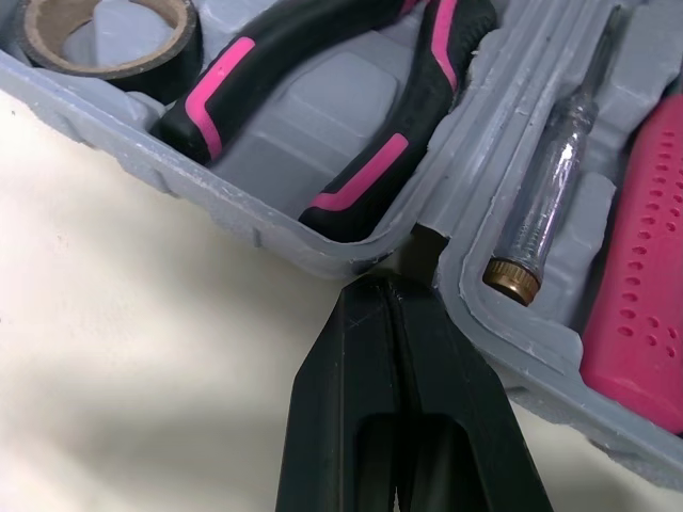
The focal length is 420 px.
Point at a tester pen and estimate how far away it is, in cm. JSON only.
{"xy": [544, 208], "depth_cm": 9.5}
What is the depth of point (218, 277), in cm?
10.2
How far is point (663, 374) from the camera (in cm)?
7.6
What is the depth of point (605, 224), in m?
0.102
